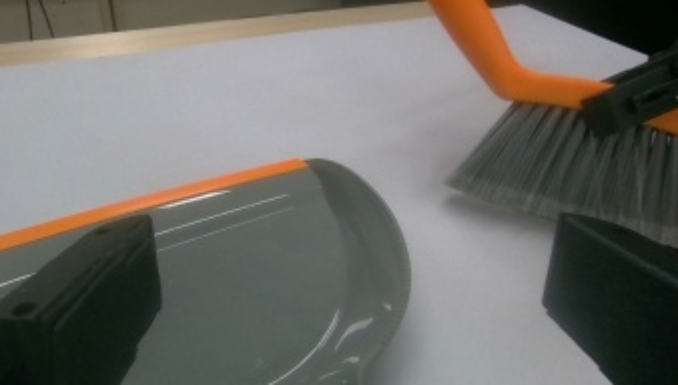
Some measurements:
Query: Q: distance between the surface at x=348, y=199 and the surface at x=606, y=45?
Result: 519 mm
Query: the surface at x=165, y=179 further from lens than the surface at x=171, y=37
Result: no
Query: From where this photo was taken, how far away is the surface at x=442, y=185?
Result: 288 mm
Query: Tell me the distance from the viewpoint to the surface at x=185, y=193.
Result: 235 mm
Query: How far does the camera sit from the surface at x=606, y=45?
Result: 587 mm
